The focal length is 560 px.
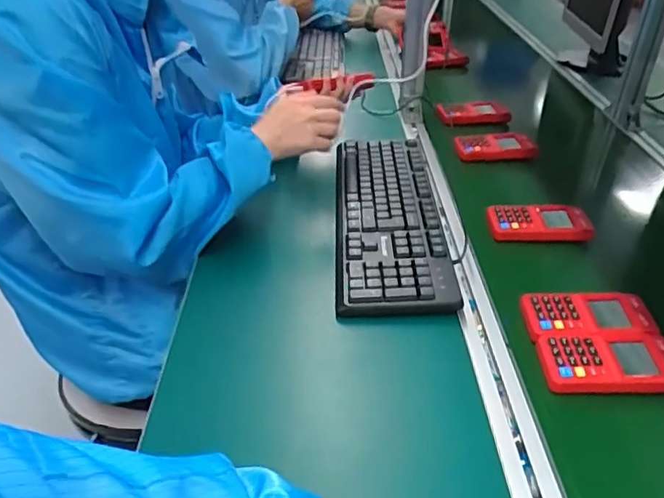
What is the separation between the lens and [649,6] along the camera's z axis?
3.324ft

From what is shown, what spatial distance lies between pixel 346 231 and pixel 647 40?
78.0 cm

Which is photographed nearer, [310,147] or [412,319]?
[412,319]

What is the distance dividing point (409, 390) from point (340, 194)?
36.5 cm

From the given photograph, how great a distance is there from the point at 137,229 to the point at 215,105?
69.5cm

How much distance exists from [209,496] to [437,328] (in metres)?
0.352

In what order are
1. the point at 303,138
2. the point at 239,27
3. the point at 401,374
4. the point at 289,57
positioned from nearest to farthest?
the point at 401,374
the point at 303,138
the point at 239,27
the point at 289,57

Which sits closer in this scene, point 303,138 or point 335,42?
point 303,138

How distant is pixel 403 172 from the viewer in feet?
2.807

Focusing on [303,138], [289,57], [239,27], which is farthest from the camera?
[289,57]

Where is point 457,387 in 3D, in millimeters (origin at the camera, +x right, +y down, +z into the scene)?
(132, 146, 568)

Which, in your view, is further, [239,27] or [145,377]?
[239,27]

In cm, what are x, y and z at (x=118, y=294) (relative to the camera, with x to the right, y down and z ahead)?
(-28.1, 6.3, 79.0)

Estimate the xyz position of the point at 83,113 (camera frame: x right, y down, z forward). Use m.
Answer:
(-0.253, -0.138, 0.636)

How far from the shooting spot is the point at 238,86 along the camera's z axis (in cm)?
125.6

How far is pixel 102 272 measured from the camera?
2.388ft

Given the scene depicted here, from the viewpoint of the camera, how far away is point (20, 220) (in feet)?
2.327

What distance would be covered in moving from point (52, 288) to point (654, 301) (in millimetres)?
1058

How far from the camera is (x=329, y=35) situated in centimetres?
165.5

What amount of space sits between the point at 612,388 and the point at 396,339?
0.224 meters

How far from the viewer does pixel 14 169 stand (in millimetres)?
647

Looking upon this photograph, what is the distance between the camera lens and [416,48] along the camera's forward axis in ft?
4.333

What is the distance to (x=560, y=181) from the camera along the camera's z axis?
1.498 metres
